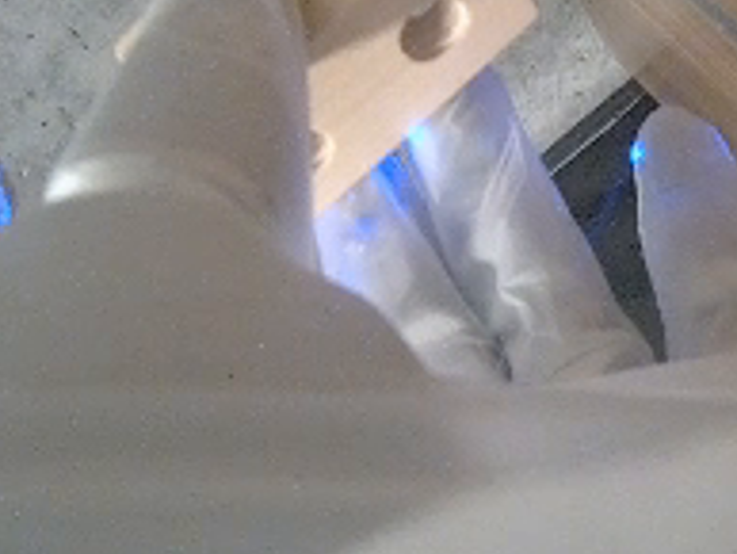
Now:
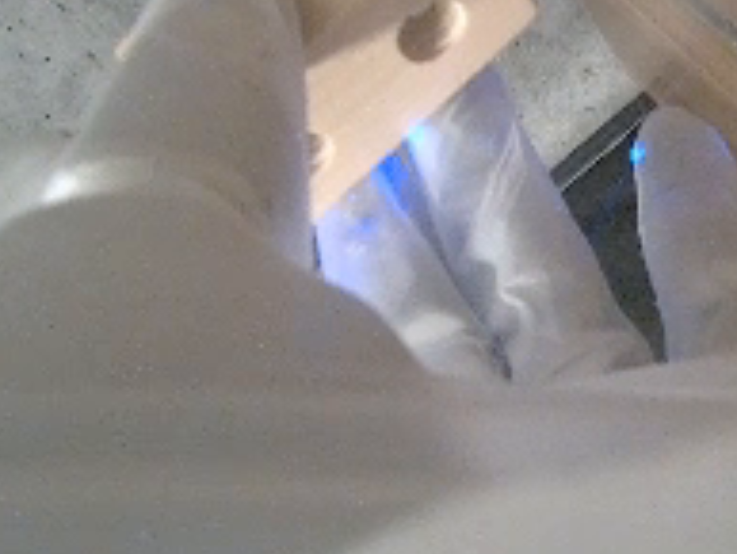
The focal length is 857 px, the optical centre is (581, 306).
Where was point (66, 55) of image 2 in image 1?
[50, 33]
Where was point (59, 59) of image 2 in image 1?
[43, 36]
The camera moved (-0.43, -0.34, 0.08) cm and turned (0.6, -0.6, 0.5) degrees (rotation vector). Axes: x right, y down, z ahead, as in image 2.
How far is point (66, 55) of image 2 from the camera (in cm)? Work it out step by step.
Match in image 1: (50, 33)
Lens distortion: small, but non-square pixels can throw off triangulation
Depth by eye ≈ 64.5 cm
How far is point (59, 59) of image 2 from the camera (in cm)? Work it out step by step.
Match in image 1: (43, 36)
Lens distortion: small, but non-square pixels can throw off triangulation
Depth by eye ≈ 64.5 cm
